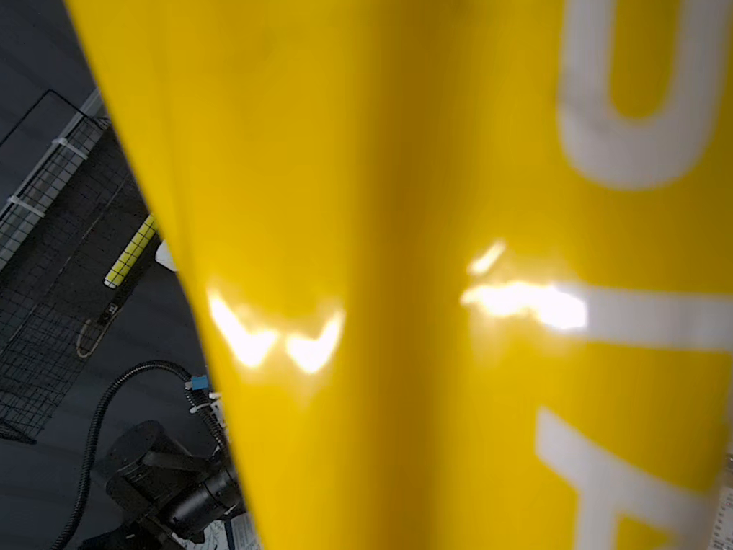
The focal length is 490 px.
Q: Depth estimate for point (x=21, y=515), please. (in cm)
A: Approximately 76.1 centimeters.
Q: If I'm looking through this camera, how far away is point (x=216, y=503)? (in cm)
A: Maybe 55.3 centimeters.
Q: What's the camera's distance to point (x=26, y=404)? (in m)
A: 0.681 meters.
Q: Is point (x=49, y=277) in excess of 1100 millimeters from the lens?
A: no
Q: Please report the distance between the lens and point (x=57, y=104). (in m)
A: Point (x=57, y=104) sits about 0.757 meters away.
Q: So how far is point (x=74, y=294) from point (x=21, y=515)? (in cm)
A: It's about 32.6 centimeters.
